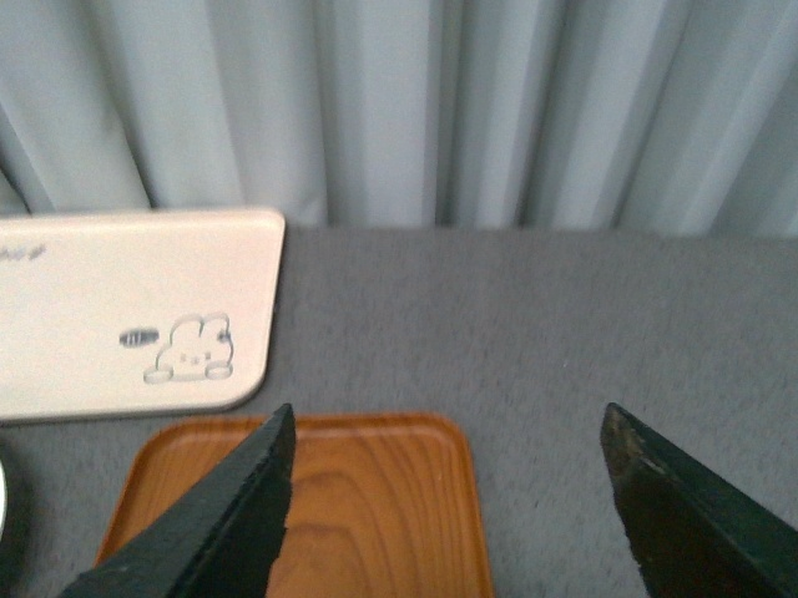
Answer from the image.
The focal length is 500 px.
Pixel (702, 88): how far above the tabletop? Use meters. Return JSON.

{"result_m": 0.143}

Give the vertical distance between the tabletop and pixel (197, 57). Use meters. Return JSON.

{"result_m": 0.179}

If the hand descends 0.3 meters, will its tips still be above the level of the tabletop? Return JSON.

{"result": false}

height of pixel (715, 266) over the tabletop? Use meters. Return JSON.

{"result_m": 0.000}

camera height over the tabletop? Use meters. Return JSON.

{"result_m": 0.302}

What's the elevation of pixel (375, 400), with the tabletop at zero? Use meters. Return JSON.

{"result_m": 0.000}

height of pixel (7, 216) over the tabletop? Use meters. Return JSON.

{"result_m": 0.019}

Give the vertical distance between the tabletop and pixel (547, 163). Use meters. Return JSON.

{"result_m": 0.058}

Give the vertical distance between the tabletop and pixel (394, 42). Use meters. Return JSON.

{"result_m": 0.190}

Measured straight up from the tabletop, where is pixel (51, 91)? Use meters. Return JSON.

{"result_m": 0.153}

